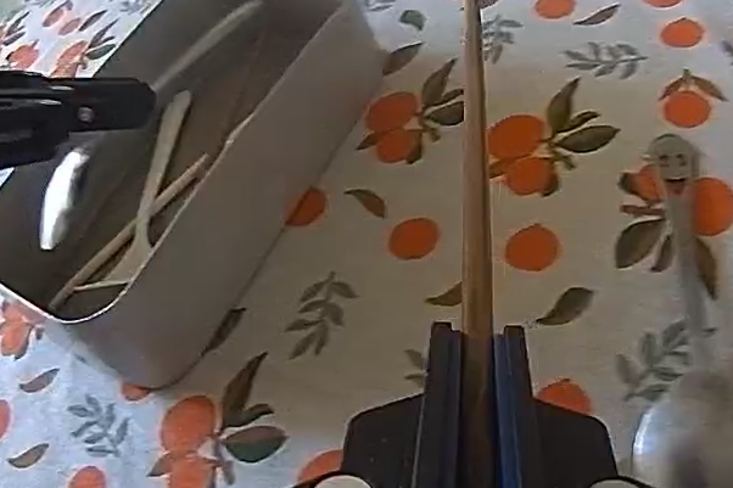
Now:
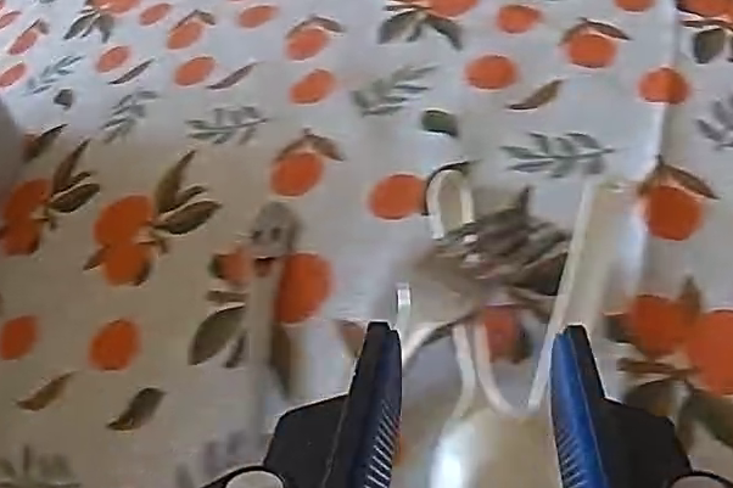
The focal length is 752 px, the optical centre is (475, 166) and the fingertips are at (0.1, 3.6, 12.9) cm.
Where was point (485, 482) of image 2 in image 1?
out of view
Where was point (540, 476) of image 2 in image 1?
out of view
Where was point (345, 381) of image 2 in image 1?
out of view
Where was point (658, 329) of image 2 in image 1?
out of view
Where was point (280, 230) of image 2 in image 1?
[685, 156]
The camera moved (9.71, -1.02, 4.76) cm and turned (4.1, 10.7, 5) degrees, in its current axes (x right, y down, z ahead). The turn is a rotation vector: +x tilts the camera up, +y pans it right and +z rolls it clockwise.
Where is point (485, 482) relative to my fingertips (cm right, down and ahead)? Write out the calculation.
Same point in image 1: out of view, so can't triangulate
Depth ≈ 16.5 cm
Right of the camera ≈ 0.2 cm
Down from the camera ≈ 7.4 cm
From the fingertips = (right, down, depth) - fingertips = (0.2, 7.4, 16.5) - (0.1, 3.6, 12.9) = (0.1, 3.8, 3.6) cm
If I closed now, would that point be between the fingertips? no
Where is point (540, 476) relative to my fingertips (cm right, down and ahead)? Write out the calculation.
Same point in image 1: out of view, so can't triangulate
Depth ≈ 16.7 cm
Right of the camera ≈ 1.5 cm
Down from the camera ≈ 7.3 cm
From the fingertips = (right, down, depth) - fingertips = (1.5, 7.3, 16.7) - (0.1, 3.6, 12.9) = (1.4, 3.7, 3.8) cm
If I closed now, would that point be between the fingertips? no
